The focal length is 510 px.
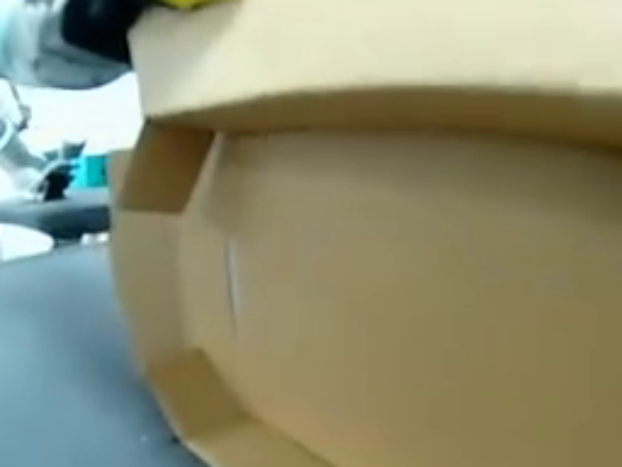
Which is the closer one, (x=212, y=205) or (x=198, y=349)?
(x=212, y=205)

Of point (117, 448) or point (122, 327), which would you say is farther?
point (122, 327)

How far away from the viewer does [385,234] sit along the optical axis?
0.16 metres

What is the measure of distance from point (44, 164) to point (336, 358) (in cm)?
138.7

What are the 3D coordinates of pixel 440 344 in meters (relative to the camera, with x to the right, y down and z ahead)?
(0.040, 0.033, 0.150)

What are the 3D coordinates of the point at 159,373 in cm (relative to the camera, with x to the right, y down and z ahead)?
(-7.8, 6.9, 24.5)

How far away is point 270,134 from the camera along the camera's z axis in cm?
19.4

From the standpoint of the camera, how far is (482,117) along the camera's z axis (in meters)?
0.11

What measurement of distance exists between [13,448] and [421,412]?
194 millimetres

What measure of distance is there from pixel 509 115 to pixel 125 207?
0.537ft

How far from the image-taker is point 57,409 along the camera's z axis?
0.24 metres

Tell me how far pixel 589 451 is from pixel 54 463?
216mm

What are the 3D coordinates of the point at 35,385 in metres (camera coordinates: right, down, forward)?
(-0.171, 0.085, 0.271)

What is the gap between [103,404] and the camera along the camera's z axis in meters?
0.25

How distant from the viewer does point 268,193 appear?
0.20 meters

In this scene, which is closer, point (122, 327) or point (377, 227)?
point (377, 227)

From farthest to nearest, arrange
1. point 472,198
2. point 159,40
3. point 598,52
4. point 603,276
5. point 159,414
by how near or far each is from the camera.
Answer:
point 159,414 > point 159,40 > point 472,198 > point 603,276 > point 598,52

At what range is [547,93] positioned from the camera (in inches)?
3.32

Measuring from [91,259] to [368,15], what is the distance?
0.59 meters

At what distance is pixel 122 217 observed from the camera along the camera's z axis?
0.804 ft

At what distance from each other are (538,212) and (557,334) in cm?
3.2

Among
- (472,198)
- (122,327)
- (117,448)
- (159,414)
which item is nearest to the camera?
(472,198)

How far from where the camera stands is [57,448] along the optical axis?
0.21 meters
